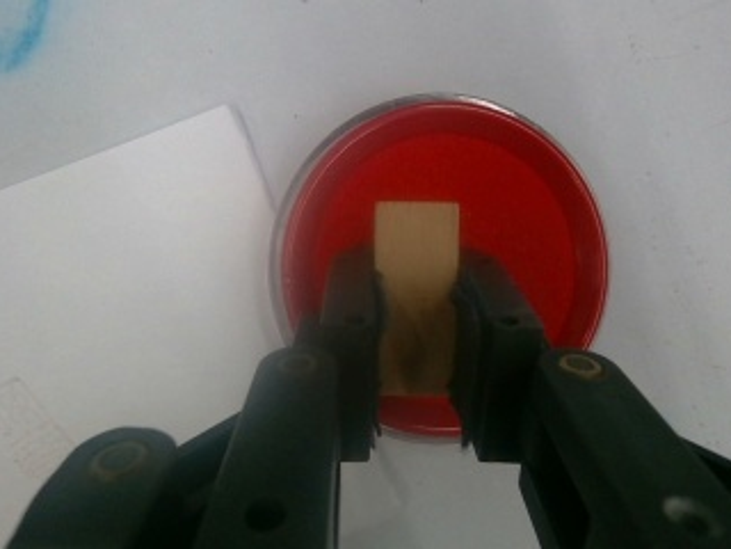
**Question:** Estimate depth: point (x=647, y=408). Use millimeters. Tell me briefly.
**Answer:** Point (x=647, y=408) sits about 62 millimeters away.

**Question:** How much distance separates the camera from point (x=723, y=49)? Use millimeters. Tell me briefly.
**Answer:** Point (x=723, y=49) sits about 134 millimeters away.

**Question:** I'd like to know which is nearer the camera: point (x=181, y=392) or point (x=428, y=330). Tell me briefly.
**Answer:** That would be point (x=428, y=330).

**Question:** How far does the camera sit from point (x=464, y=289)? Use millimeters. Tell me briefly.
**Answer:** Close to 87 millimeters.

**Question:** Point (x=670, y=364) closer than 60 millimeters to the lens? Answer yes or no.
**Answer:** no

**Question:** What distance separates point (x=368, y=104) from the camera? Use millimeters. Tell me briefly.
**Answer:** Looks like 124 millimeters.

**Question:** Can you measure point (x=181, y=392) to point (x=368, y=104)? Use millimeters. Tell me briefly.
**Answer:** About 84 millimeters apart.

